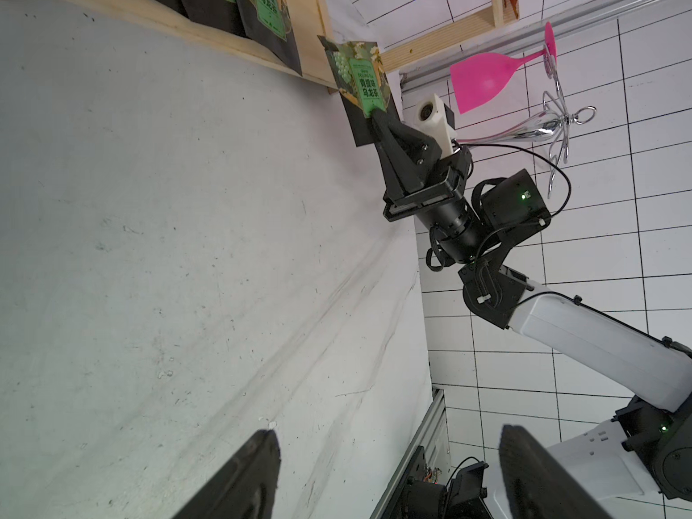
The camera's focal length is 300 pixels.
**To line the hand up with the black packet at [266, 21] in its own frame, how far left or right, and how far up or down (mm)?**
left: 99 / up: 150

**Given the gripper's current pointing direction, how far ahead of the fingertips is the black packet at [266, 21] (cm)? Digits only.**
26.0

